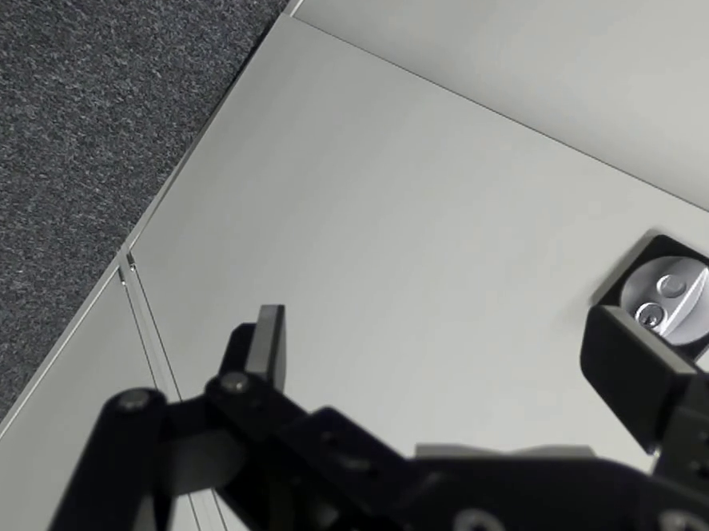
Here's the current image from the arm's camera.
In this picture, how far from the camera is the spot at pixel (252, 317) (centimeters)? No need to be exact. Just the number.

83

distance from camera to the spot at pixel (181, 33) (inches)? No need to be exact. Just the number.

43

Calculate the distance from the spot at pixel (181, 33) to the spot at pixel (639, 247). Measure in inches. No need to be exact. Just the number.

38

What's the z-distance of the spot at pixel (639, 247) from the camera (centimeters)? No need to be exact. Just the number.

51

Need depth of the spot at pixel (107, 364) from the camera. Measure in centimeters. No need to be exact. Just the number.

111

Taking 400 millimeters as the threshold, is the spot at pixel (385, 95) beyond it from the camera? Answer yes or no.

yes

